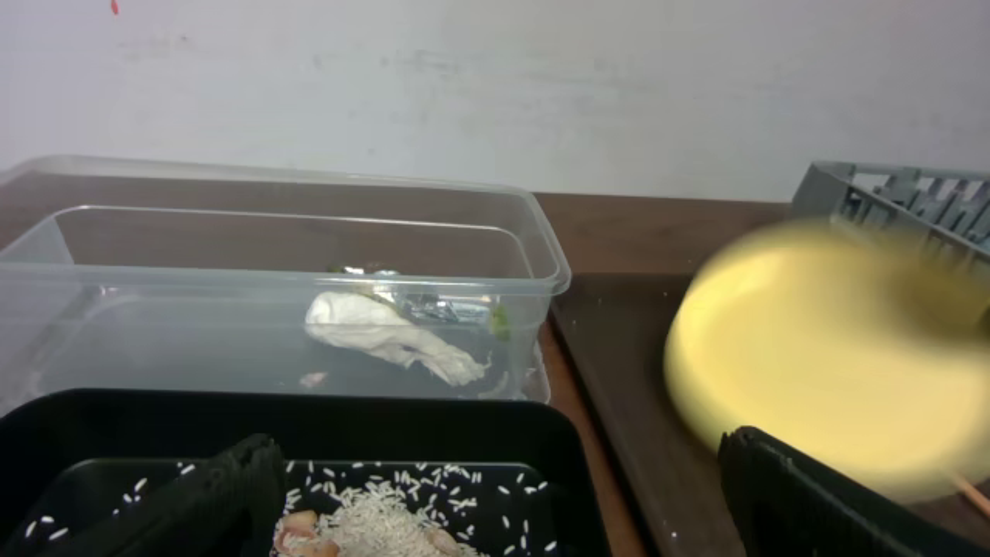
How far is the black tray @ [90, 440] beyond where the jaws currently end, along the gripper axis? 115 millimetres.
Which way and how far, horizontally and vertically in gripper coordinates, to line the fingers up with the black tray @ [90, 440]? Left by 202 millimetres; down by 108 millimetres.
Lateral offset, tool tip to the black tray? Left by 202 millimetres.
